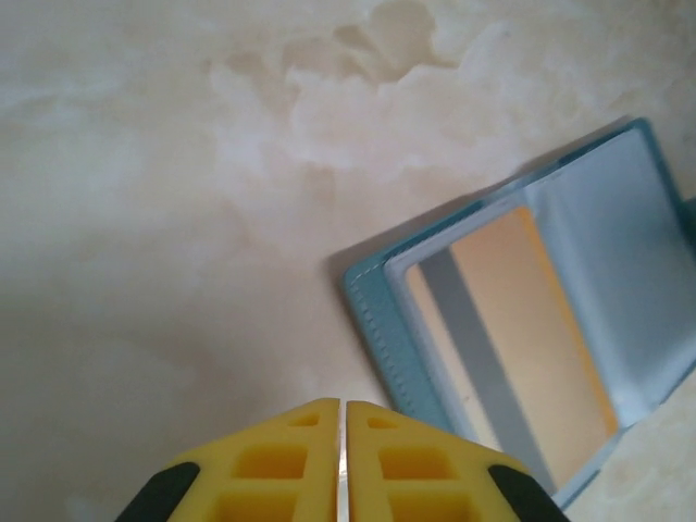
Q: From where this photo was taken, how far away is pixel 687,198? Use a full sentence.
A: From the lens, pixel 687,198 is about 19.4 cm away.
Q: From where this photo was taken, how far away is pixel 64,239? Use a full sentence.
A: From the lens, pixel 64,239 is about 9.8 cm away.
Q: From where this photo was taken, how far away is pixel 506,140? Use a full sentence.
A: From the lens, pixel 506,140 is about 15.4 cm away.
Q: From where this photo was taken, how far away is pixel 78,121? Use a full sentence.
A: From the lens, pixel 78,121 is about 10.1 cm away.
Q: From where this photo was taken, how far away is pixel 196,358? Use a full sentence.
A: From the lens, pixel 196,358 is about 10.6 cm away.
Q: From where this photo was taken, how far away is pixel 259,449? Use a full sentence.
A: From the lens, pixel 259,449 is about 7.1 cm away.
